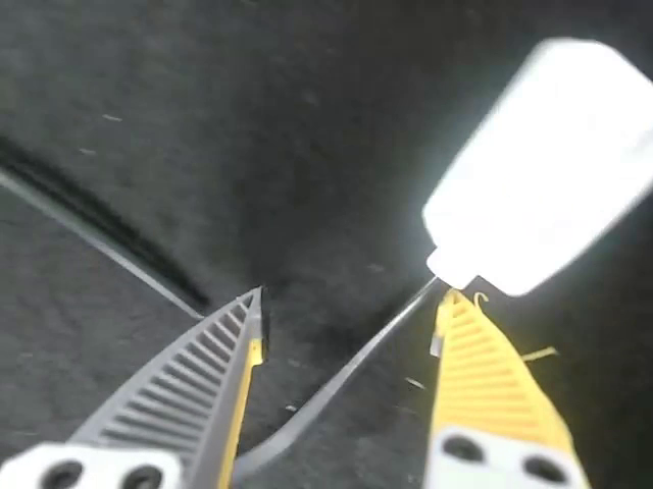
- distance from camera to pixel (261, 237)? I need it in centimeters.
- About 12.0 centimeters from the camera.
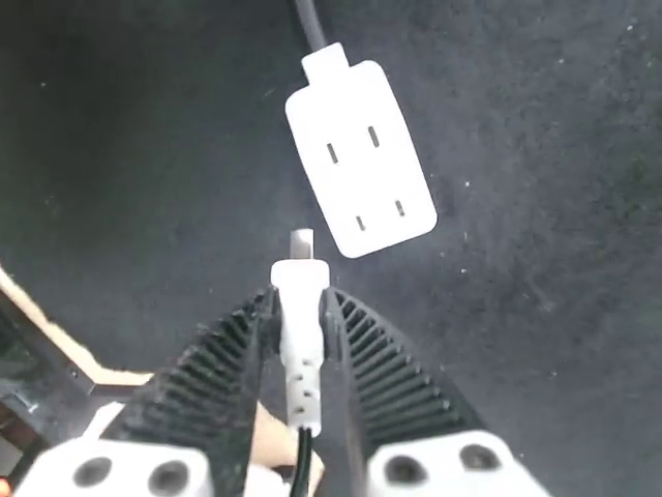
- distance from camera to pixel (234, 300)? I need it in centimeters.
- About 17.3 centimeters from the camera.
